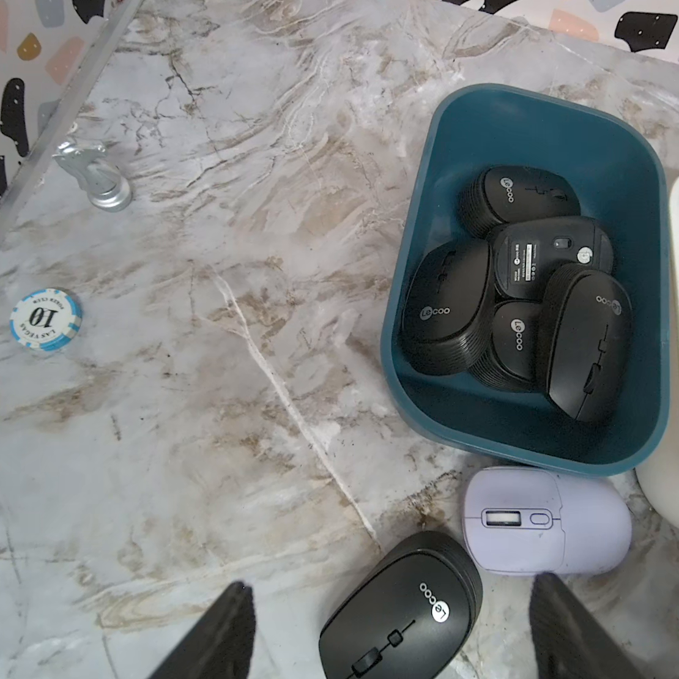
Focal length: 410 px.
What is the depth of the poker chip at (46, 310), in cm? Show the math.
True span ≈ 4.1 cm
Edges: (46, 289), (46, 350)
Apparent span = 350 - 289 = 61 px
Distance from the camera = focal length * true span / apparent span = 410 * 4.1 / 61 = 27.6 cm
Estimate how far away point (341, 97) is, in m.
0.364
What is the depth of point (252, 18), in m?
0.383
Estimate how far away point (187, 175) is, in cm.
32.4
